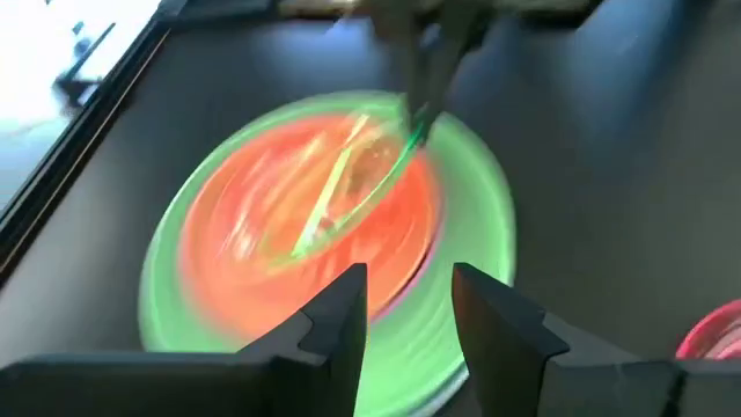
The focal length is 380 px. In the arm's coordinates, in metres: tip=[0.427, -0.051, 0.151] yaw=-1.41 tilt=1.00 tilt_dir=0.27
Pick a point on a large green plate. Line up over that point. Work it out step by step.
Large green plate: at (412, 360)
Spot straight below the gripper: (431, 382)
Error right in the picture ≈ -0.012 m
Error up in the picture ≈ 0.016 m
Picture right, in the arm's axes = (cos(yaw), sin(yaw)) = (cos(-1.41), sin(-1.41)) = (0.160, -0.987)
Picture up, in the arm's axes = (-sin(yaw), cos(yaw)) = (0.987, 0.160)
Move = error right × picture right + error up × picture up = -0.012 × (0.160, -0.987) + 0.016 × (0.987, 0.160) = (0.014, 0.014) m
Goal = tip + move = (0.427, -0.051) + (0.014, 0.014) = (0.441, -0.037) m
Length of the move = √(0.014² + 0.014²) = 0.01980 m
Already lined up (within 0.02 m)? 0.01980 < 0.02, so yes
